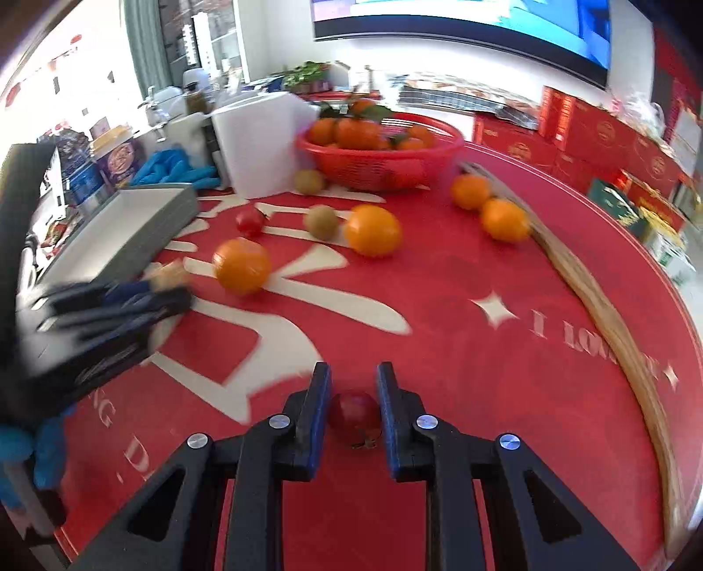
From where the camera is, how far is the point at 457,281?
0.547 feet

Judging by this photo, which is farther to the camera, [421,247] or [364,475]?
[421,247]

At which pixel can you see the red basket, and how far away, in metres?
(378, 165), 0.198 metres

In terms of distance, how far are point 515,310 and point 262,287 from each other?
6.45 inches

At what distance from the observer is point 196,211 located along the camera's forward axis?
0.791 feet

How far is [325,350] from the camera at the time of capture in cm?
14.2

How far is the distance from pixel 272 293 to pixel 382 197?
0.135m

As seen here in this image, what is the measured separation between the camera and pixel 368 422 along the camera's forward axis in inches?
4.02

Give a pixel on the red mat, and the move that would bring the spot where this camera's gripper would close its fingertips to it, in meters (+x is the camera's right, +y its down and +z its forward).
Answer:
(462, 352), offset (0.057, -0.009, 0.007)

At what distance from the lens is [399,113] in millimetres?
274

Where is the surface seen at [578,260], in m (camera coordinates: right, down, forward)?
(0.183, -0.033, 0.164)

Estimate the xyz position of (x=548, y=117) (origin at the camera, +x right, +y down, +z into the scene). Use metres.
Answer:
(0.950, -0.897, 0.833)

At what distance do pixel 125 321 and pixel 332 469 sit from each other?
0.128m

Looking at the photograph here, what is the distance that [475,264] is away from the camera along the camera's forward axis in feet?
0.577

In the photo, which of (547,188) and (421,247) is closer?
(421,247)

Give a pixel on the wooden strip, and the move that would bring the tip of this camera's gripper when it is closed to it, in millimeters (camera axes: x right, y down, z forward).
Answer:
(585, 290), offset (167, -44, 15)

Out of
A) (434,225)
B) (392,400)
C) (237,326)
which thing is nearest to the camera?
(392,400)

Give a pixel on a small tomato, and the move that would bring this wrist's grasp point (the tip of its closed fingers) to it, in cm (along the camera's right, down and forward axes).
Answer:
(249,221), offset (-8.6, -10.1, 7.4)

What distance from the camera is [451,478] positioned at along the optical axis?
53 millimetres

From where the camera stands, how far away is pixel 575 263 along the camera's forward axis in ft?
0.529

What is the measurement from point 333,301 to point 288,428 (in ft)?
0.317
